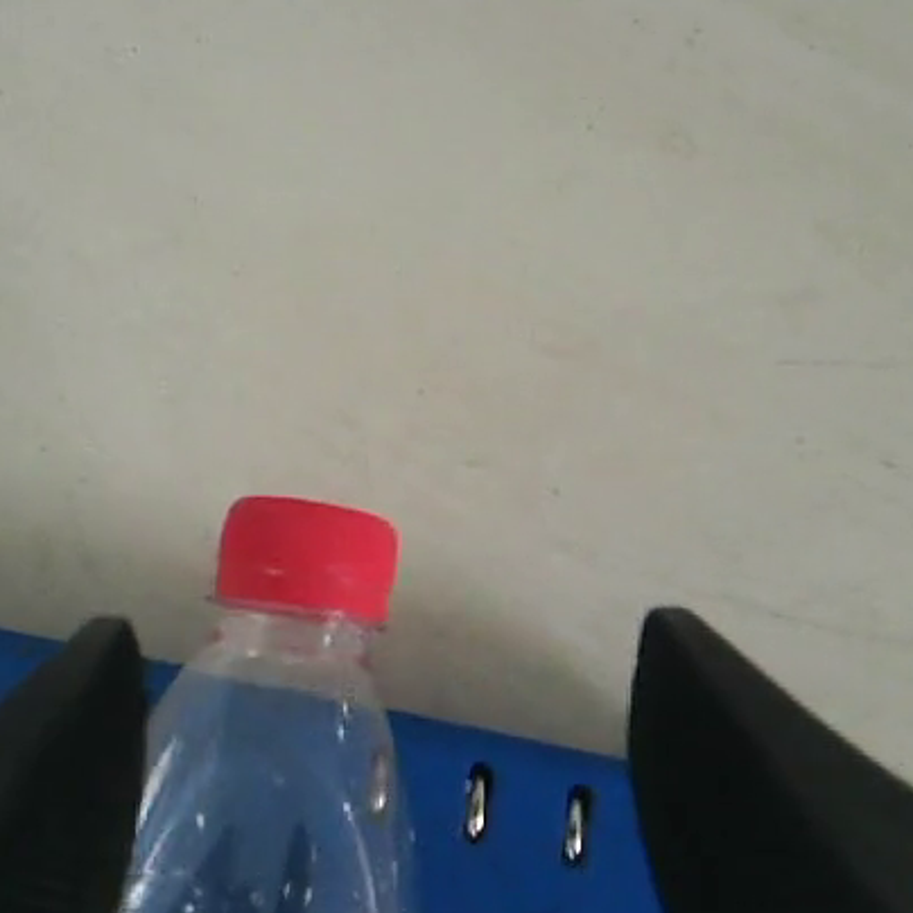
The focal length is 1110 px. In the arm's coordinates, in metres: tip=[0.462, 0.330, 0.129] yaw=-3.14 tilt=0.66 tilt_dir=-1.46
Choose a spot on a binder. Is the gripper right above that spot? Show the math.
Binder: at (541, 898)
Going straight down, the gripper lands at: (417, 713)
Gap right in the picture ≈ 0.024 m
Gap up in the picture ≈ -0.034 m
Picture right, in the arm's axes = (cos(yaw), sin(yaw)) = (cos(-3.14), sin(-3.14)) = (-1.000, -0.002)
Picture up, in the arm's axes = (-sin(yaw), cos(yaw)) = (0.002, -1.000)
Move = gap right × picture right + gap up × picture up = 0.024 × (-1.000, -0.002) + (-0.034) × (0.002, -1.000) = (-0.024, 0.034) m
New position = tip + move = (0.462, 0.330) + (-0.024, 0.034) = (0.438, 0.364) m
Distance to move = √((-0.024)² + 0.034²) = 0.042 m
Lined up (within 0.02 m)? 0.042 ≥ 0.02, so no
